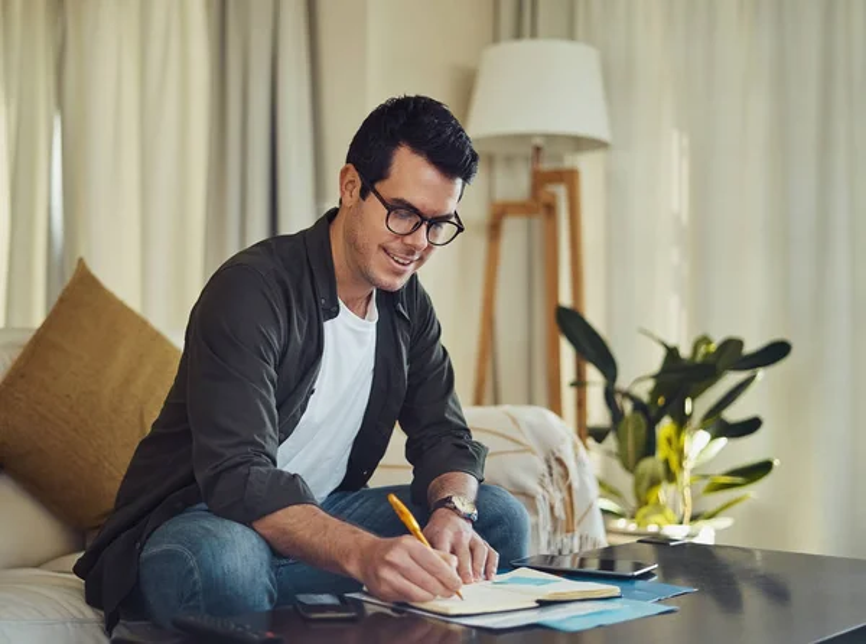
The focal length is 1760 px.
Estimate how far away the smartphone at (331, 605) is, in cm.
167.5
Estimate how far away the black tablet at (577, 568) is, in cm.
192.6
